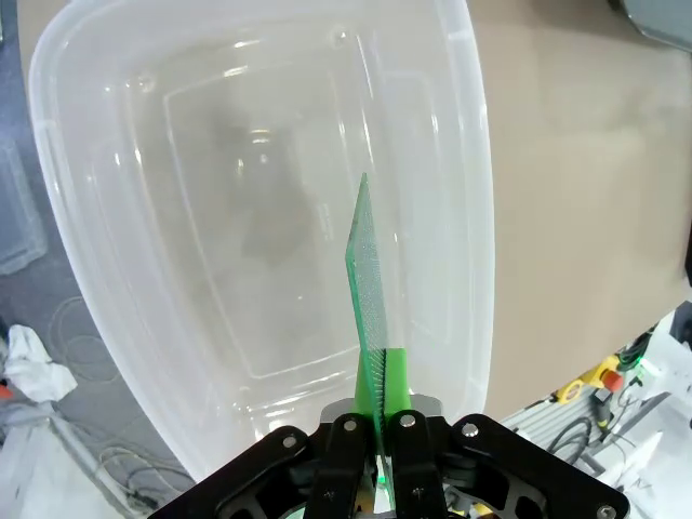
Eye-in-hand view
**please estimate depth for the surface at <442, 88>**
19.3 cm

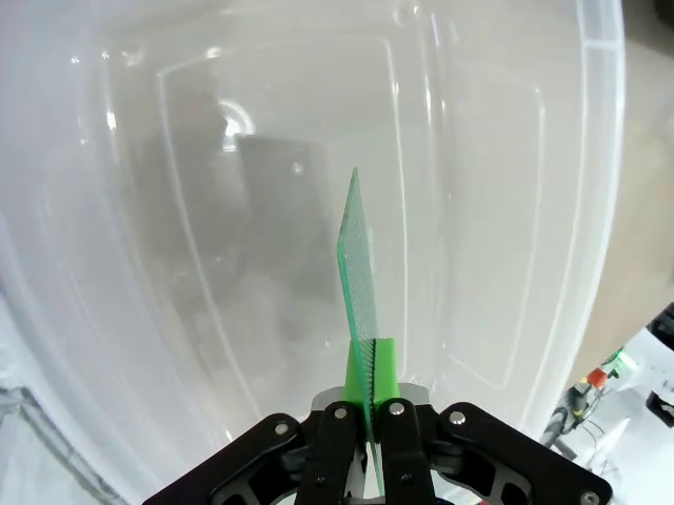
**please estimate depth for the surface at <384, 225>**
21.5 cm

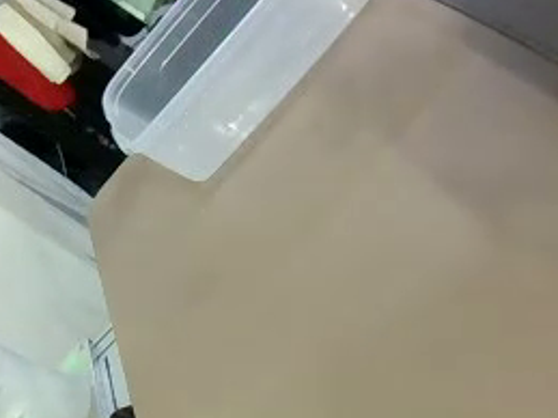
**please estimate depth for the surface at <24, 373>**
98.2 cm

